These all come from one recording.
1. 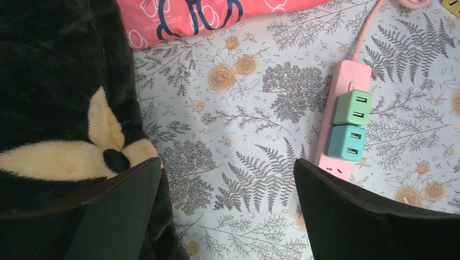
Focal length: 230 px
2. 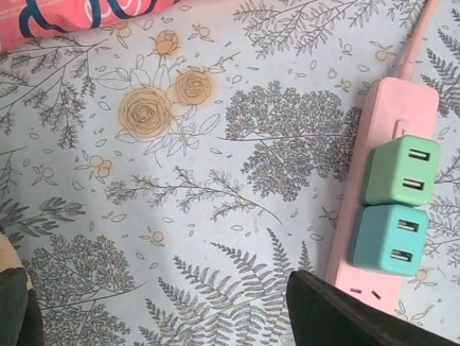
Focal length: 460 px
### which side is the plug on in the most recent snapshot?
right

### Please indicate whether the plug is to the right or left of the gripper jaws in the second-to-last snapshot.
right

